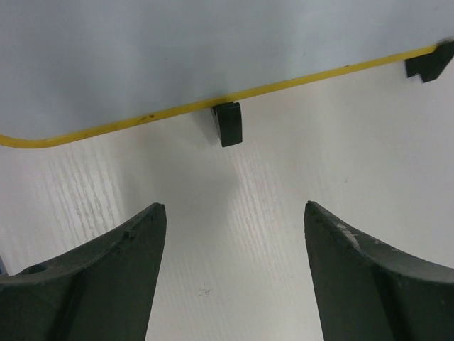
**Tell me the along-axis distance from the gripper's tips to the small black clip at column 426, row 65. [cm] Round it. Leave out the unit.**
11

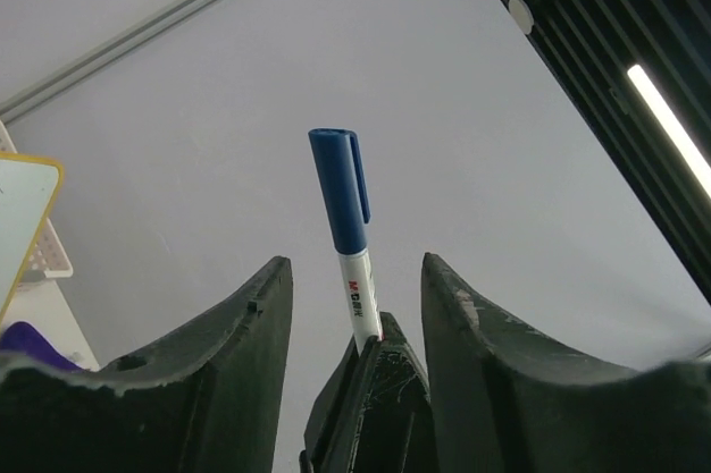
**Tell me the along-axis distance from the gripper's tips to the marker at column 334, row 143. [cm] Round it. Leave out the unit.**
2

